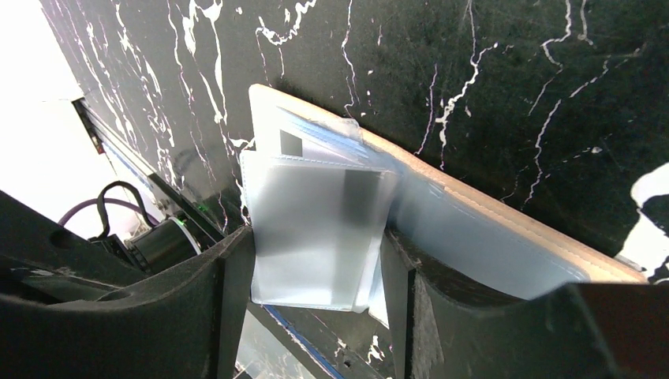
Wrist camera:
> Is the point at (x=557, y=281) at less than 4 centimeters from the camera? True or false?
false
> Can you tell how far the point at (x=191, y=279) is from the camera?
approximately 8.5 centimeters
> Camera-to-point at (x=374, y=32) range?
approximately 10.9 centimeters
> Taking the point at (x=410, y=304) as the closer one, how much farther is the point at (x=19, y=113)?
approximately 37.2 centimeters
